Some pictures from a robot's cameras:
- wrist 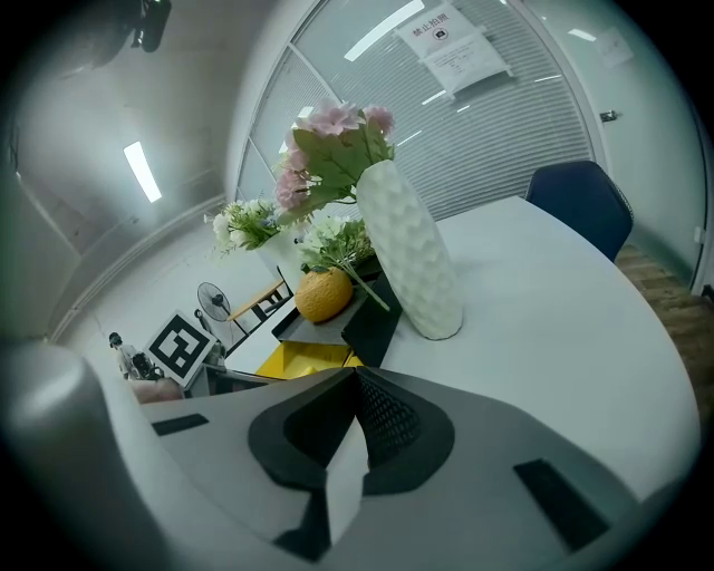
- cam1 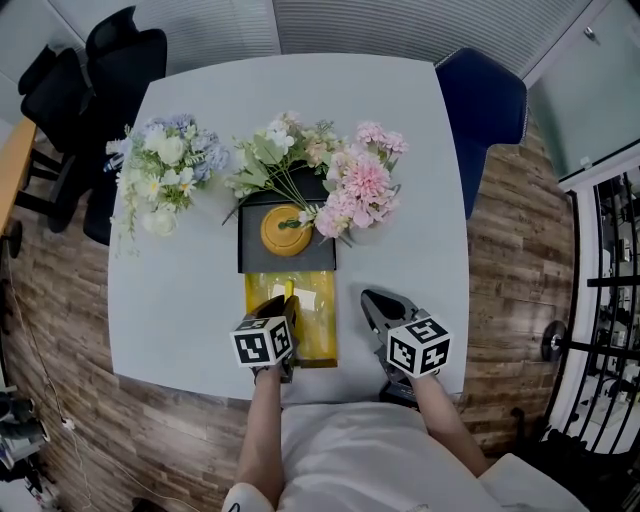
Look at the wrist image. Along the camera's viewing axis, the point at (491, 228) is 355 millimetres out.
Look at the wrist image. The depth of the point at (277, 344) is 423 millimetres.
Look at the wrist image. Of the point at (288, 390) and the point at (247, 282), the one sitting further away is the point at (247, 282).
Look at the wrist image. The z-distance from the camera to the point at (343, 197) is 174 millimetres.
